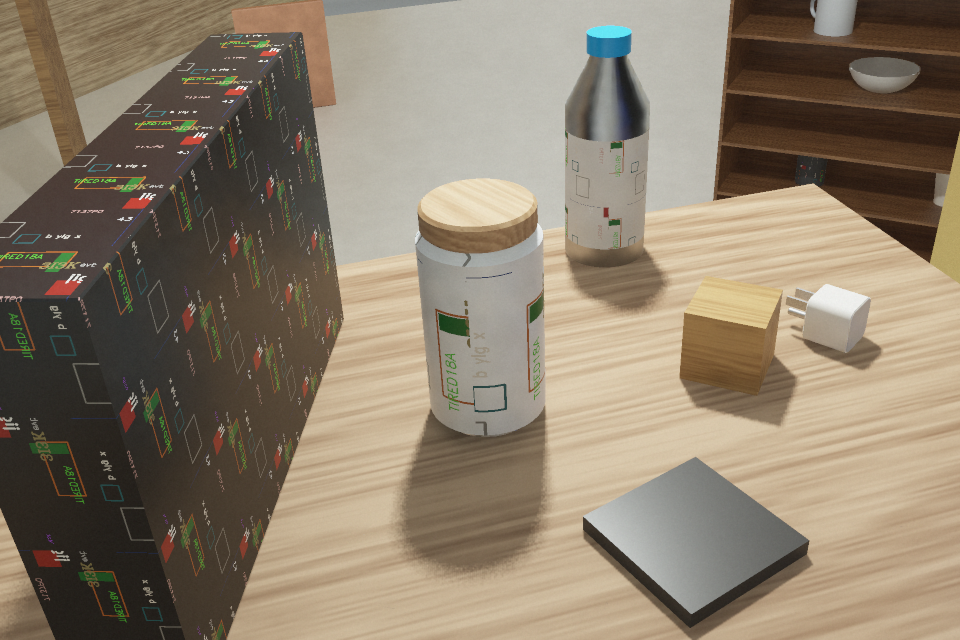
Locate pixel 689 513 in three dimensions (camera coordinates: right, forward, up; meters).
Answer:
(0.103, 0.472, -0.095)

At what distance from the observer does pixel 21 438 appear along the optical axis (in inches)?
13.13

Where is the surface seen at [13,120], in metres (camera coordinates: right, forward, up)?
(-1.779, 3.666, 0.761)

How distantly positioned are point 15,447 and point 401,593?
7.43 inches

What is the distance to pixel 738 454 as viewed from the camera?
522mm

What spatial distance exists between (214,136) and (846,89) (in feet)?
7.270

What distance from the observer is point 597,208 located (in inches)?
26.81

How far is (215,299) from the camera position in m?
0.418

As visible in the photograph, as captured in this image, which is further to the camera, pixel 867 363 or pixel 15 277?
pixel 867 363

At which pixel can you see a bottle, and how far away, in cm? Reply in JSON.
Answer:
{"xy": [606, 154], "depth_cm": 65.8}

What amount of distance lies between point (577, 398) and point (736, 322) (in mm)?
102

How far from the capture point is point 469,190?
51.0cm

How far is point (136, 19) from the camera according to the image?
4.096 metres

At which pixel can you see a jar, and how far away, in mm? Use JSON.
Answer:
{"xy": [482, 305], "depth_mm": 492}

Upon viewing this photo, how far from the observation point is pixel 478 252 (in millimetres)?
479

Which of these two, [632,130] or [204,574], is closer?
[204,574]

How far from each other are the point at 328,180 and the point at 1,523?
2.636 m

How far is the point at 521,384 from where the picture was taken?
1.725ft

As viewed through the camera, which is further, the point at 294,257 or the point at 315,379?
the point at 315,379
